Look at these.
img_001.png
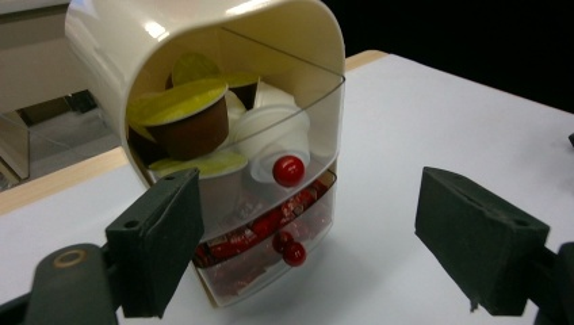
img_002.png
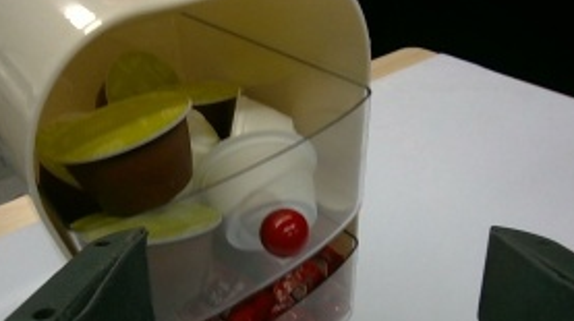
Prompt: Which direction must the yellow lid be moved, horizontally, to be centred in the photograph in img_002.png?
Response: Right

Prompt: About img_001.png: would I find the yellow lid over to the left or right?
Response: Left

